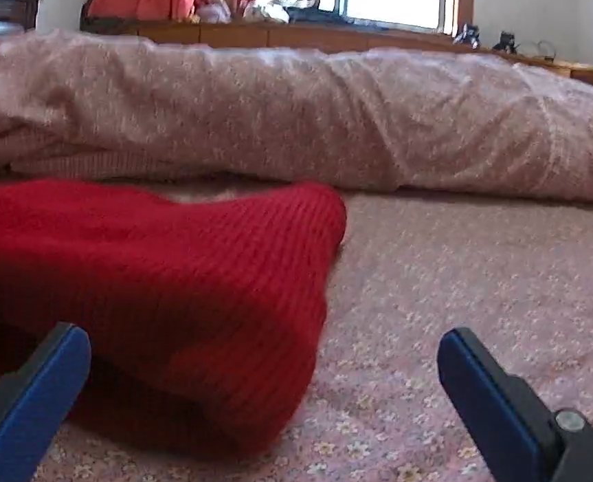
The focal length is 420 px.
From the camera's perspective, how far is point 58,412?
0.277ft

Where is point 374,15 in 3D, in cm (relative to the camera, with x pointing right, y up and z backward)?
(52.3, 140.9, -236.3)

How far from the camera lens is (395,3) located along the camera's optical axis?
91.13 inches

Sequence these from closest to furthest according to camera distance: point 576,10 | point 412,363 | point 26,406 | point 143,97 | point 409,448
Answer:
point 26,406 → point 409,448 → point 412,363 → point 143,97 → point 576,10

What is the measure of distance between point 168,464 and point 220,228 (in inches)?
4.44

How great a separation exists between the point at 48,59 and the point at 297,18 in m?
1.98

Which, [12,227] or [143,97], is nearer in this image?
[12,227]

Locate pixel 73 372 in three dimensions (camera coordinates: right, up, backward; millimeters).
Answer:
(-57, -35, -95)

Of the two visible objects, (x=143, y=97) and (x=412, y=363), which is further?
(x=143, y=97)

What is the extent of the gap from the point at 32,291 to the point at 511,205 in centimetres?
53.1

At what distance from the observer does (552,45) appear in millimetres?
2118

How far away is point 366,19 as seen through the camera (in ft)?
7.62

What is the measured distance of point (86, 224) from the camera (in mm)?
188

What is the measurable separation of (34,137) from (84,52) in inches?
4.97

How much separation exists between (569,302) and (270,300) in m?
0.28

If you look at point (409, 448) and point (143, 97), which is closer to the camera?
point (409, 448)

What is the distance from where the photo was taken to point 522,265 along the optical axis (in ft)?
1.17

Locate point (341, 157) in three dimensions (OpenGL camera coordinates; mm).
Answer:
(53, 96, -477)

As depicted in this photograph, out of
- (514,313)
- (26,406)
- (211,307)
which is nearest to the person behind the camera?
(26,406)

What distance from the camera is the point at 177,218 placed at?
21.0 centimetres

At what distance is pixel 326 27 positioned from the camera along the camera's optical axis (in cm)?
199.8

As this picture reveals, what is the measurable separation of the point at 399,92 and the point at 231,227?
36.7 cm

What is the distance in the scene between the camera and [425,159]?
0.48 m
